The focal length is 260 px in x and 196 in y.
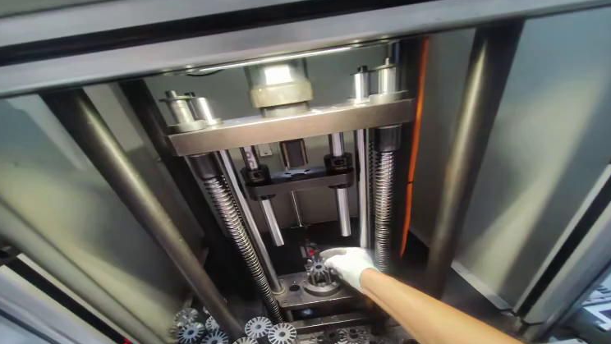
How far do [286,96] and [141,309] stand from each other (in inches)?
24.19

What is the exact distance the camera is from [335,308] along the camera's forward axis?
0.496 metres

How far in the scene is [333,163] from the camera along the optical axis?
0.369m

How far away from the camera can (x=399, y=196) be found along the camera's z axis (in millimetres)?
522

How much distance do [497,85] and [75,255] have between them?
2.030 ft

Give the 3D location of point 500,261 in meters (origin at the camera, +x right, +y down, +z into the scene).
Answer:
(0.411, 0.250, 0.525)

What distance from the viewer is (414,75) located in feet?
1.406

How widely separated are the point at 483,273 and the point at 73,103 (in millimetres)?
809

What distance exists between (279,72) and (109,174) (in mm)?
226

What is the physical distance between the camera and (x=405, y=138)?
46.8 centimetres

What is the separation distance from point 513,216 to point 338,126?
438 mm

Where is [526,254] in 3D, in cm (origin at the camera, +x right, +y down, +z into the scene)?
(41.2, 20.7, 47.3)

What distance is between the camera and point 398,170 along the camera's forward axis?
1.622 feet

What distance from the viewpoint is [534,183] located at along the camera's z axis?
44.4 cm

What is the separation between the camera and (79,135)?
0.237m

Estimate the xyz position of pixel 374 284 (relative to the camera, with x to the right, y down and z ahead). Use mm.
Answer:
(100, 213, 338)

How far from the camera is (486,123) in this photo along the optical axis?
0.970 ft

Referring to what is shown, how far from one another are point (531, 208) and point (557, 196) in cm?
5.1
